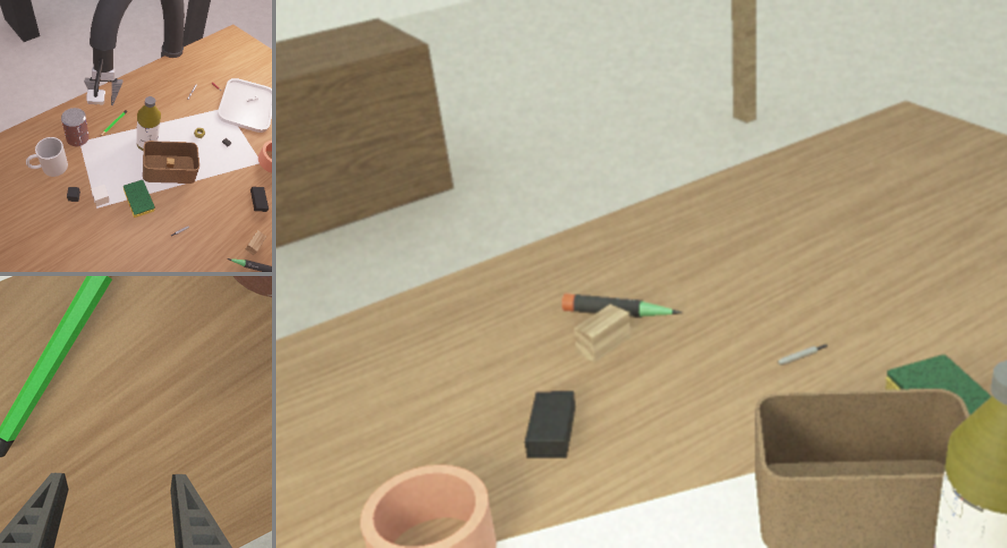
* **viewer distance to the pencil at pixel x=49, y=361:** 14.4 centimetres.
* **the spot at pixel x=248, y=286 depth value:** 12.9 centimetres.
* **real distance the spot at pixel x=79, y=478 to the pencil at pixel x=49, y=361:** 8.0 centimetres.
